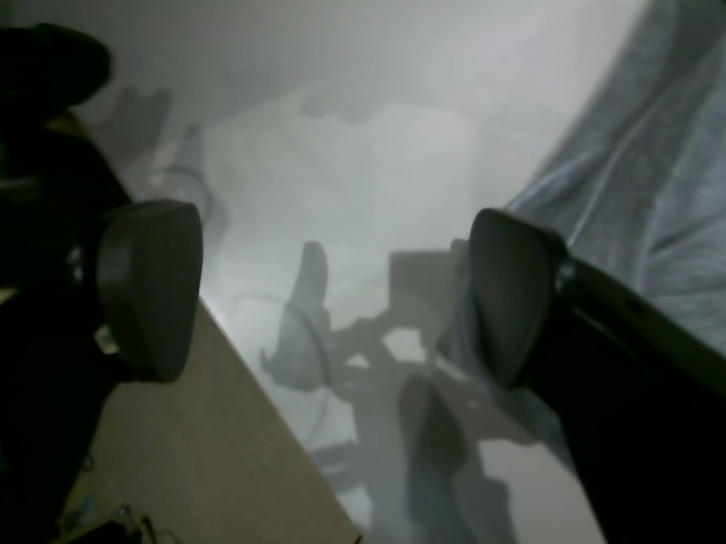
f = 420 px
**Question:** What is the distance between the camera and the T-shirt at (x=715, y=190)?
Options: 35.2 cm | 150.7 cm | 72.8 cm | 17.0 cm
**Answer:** 17.0 cm

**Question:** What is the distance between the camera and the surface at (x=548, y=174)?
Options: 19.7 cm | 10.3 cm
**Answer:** 19.7 cm

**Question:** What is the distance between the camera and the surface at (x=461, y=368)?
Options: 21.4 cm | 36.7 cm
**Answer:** 21.4 cm

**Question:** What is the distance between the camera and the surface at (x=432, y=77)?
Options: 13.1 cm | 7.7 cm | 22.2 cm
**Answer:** 22.2 cm

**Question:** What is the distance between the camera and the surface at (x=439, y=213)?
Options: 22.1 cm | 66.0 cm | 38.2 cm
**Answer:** 22.1 cm

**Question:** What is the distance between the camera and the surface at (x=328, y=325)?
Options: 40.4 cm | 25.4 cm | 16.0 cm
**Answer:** 25.4 cm

